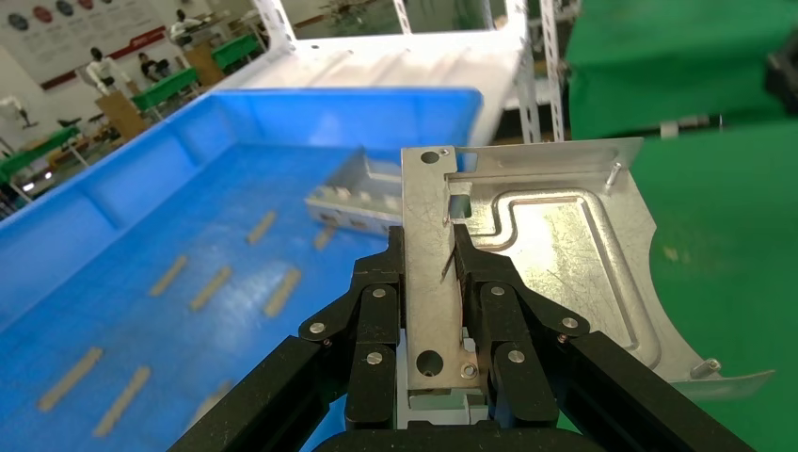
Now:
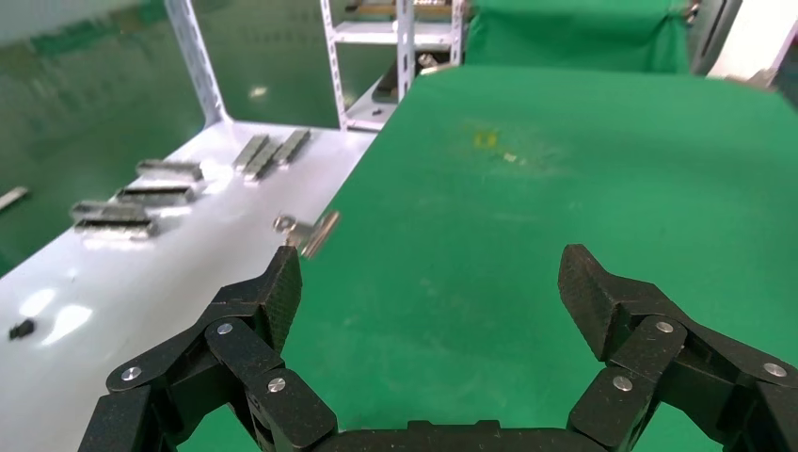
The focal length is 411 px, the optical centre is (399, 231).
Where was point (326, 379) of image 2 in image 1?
out of view
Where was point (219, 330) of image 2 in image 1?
on the gripper
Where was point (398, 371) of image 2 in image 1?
out of view
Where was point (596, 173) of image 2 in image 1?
[774, 265]
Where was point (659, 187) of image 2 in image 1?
out of view
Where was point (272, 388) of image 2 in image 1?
on the gripper
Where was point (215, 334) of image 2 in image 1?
on the gripper
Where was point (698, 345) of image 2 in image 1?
on the gripper
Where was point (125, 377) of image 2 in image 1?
on the gripper
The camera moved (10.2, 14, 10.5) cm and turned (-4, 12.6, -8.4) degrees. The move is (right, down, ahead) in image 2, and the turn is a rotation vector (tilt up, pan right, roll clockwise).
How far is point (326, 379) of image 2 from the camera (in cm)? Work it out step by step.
Match in image 1: out of view, so can't triangulate
Depth by eye ≈ 32.4 cm
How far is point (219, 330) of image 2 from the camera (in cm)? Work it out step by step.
Match in image 1: it moves with the camera, so can't triangulate
Depth by eye ≈ 10.7 cm
